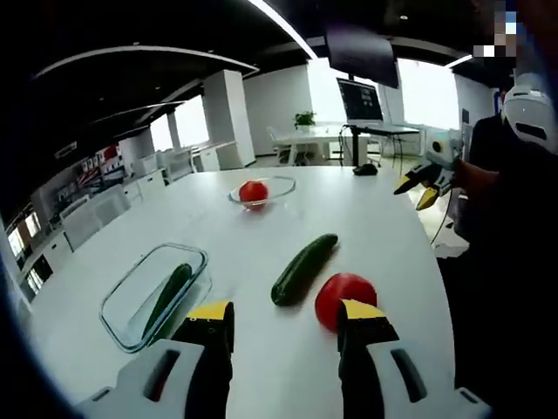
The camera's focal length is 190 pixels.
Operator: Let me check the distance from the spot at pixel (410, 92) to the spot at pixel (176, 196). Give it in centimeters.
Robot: 503.5 cm.
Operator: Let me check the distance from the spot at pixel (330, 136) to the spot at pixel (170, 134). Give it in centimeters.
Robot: 503.3 cm.
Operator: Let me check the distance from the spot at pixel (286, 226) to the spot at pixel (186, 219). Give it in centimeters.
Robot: 31.4 cm.
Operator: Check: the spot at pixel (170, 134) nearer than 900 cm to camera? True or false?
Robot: True.
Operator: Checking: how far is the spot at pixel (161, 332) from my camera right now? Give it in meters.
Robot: 0.161 m.
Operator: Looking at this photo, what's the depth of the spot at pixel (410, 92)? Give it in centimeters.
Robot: 296.8 cm.
